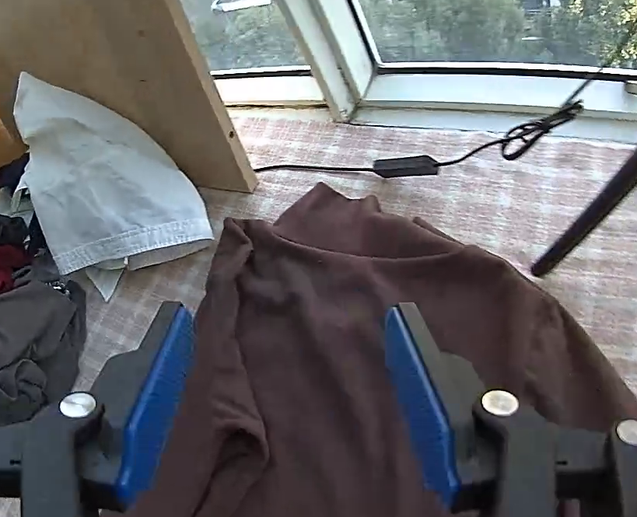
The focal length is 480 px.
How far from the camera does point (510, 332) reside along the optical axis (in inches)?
12.68

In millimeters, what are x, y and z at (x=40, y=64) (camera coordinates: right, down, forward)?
(-336, -226, 471)

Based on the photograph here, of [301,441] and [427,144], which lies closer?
[301,441]

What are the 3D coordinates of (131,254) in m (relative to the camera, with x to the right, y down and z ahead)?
(-0.190, 0.000, 0.461)

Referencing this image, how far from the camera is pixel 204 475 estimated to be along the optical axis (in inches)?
13.41

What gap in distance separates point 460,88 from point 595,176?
169 mm

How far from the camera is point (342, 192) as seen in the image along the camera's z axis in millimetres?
452

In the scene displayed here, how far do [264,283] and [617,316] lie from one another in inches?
11.53

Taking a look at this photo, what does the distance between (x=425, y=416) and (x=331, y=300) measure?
0.973 ft

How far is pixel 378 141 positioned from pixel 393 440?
285 millimetres

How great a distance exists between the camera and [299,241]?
0.425 m

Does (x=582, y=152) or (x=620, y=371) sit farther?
(x=582, y=152)

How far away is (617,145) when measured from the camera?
364mm

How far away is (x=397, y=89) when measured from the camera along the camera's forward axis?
479 millimetres

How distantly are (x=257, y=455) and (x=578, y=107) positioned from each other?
40.9 centimetres

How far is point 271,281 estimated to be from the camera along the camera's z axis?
41.5cm

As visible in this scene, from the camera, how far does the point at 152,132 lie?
0.488m

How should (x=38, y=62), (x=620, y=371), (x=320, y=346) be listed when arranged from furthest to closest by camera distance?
(x=38, y=62) → (x=320, y=346) → (x=620, y=371)

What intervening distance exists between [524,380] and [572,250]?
0.333ft

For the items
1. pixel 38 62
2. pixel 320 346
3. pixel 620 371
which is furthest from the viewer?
pixel 38 62

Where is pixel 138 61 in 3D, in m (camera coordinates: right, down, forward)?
(-0.175, -0.188, 0.411)

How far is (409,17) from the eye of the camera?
0.448 m

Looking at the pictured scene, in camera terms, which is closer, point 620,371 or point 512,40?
point 620,371
